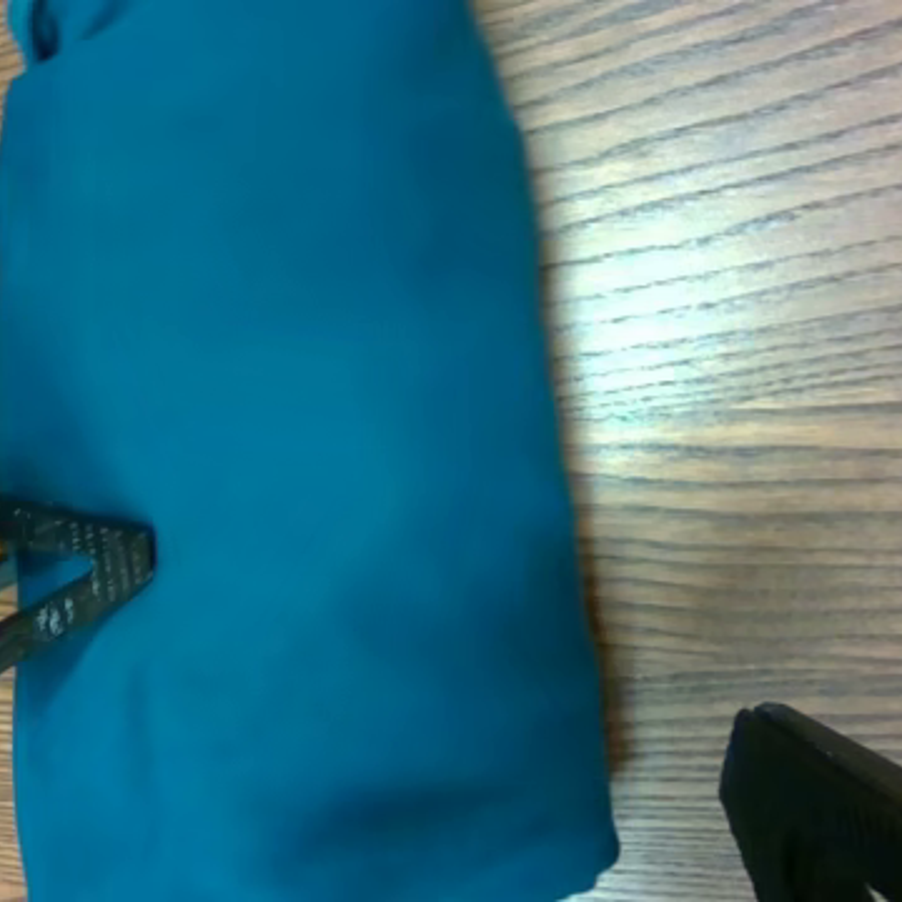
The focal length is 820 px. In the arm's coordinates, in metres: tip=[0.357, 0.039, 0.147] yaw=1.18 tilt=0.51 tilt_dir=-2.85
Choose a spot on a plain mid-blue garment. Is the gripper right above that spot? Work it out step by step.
Plain mid-blue garment: at (311, 737)
Where the gripper would land: (509, 557)
Error right in the image ≈ -0.049 m
Error up in the image ≈ -0.049 m
Image right, in the arm's axes = (cos(yaw), sin(yaw)) = (cos(1.18), sin(1.18)) = (0.381, 0.925)
Image up, in the arm's axes = (-sin(yaw), cos(yaw)) = (-0.925, 0.381)
Move = error right × image right + error up × image up = -0.049 × (0.381, 0.925) + (-0.049) × (-0.925, 0.381) = (0.027, -0.064) m
Goal = tip + move = (0.357, 0.039) + (0.027, -0.064) = (0.384, -0.025) m
Length of the move = √(0.027² + (-0.064)²) = 0.069 m
Lined up (within 0.02 m)? 0.069 ≥ 0.02, so no
